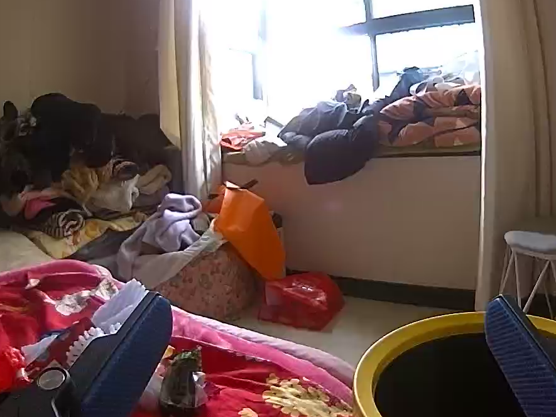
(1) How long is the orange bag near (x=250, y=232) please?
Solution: 404 millimeters
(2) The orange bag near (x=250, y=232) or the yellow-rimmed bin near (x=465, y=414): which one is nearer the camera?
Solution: the yellow-rimmed bin
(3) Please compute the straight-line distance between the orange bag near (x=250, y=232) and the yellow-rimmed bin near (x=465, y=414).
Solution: 1332 millimeters
